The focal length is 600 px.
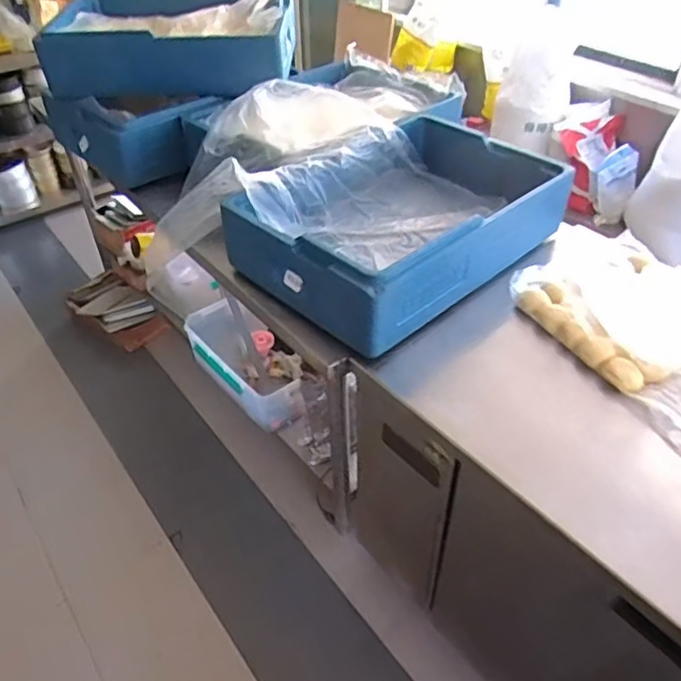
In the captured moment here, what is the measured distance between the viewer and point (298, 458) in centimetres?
188.8

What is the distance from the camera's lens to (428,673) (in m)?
1.52

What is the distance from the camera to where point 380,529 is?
152.1 centimetres

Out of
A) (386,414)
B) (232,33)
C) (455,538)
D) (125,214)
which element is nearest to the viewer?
(386,414)

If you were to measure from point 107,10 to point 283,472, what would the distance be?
1.68 meters

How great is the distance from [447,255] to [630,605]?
68.1 centimetres

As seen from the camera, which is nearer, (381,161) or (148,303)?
(381,161)

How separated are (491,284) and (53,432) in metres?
1.68

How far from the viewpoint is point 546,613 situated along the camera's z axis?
1367 mm

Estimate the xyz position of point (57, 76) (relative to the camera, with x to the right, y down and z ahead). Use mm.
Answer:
(-852, -794, 1821)

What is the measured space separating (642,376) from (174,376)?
181.7 cm

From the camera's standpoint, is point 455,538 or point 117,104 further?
point 117,104

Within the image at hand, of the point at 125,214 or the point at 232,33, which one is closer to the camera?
the point at 232,33

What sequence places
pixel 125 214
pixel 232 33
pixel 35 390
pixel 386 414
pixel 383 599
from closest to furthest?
pixel 386 414 < pixel 383 599 < pixel 232 33 < pixel 35 390 < pixel 125 214

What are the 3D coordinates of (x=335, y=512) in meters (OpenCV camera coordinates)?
(-0.014, 0.500, 1.753)

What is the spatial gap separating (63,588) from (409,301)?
52.90 inches

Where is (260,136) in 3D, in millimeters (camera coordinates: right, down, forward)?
(-215, -546, 1619)

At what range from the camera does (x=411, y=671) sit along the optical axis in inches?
60.65

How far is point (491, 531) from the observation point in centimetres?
141.6

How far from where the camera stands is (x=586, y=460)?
1.05 metres

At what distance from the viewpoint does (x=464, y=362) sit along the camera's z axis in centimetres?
119.3

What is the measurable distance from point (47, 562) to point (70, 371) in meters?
0.87

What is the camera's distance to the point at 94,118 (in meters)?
1.77
